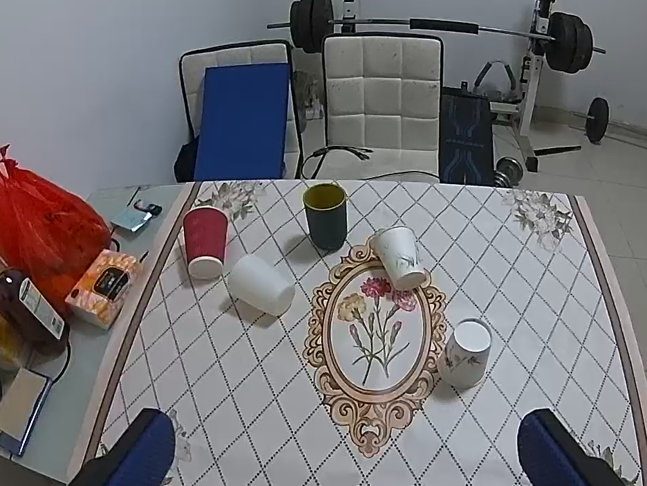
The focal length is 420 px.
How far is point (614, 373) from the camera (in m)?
0.589
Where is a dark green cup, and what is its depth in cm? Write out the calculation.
Location: (325, 215)
Opposite edges: (321, 182), (336, 251)
Span in pixels = √((336 − 321)² + (251 − 182)²) = 71 px
True span ≈ 12.7 cm
Distance = focal length × true span / span in pixels = 420 × 12.7 / 71 = 75.1 cm
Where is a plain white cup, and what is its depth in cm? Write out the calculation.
Location: (261, 284)
Opposite edges: (228, 270), (292, 300)
Span in pixels = √((292 − 228)² + (300 − 270)²) = 71 px
True span ≈ 11.7 cm
Distance = focal length × true span / span in pixels = 420 × 11.7 / 71 = 69.2 cm
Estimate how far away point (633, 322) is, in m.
1.480
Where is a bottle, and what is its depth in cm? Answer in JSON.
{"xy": [26, 305], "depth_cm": 56.9}
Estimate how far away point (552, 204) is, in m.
0.834
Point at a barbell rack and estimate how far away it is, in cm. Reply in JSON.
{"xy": [444, 25], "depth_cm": 181.3}
